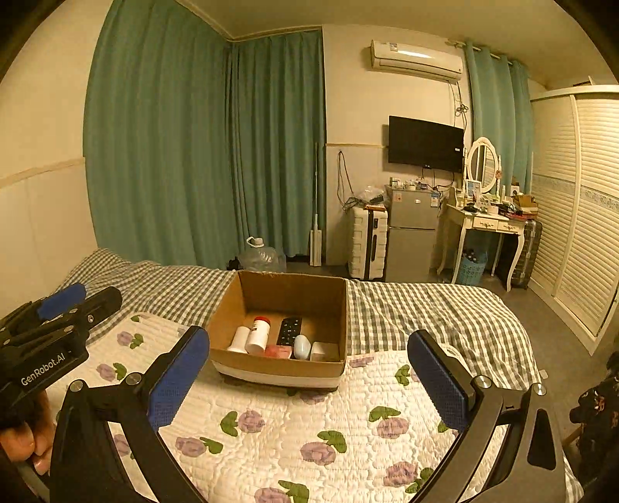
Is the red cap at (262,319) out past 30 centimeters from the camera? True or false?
true
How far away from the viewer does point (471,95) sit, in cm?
145.6 centimeters
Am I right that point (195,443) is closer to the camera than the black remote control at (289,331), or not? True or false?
true
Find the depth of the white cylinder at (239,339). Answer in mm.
381 millimeters
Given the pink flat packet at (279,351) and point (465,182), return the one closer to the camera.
the pink flat packet at (279,351)
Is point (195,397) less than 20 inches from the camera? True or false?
true
